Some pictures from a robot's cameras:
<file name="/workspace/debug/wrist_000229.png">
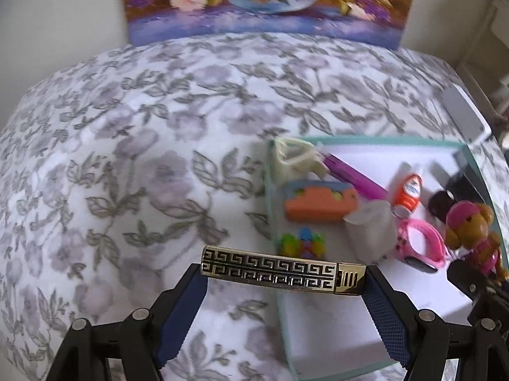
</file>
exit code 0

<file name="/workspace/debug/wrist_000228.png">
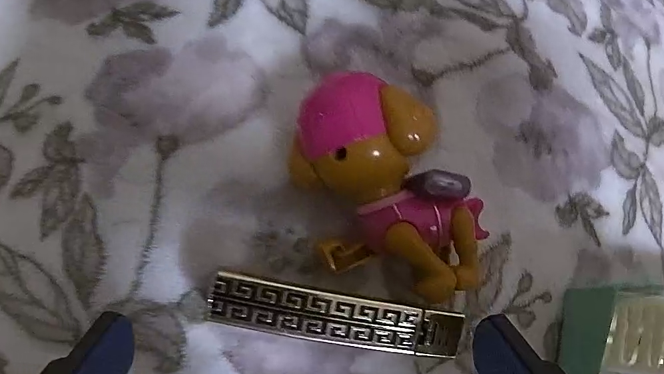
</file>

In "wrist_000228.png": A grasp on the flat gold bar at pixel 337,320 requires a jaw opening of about 1.5 cm.
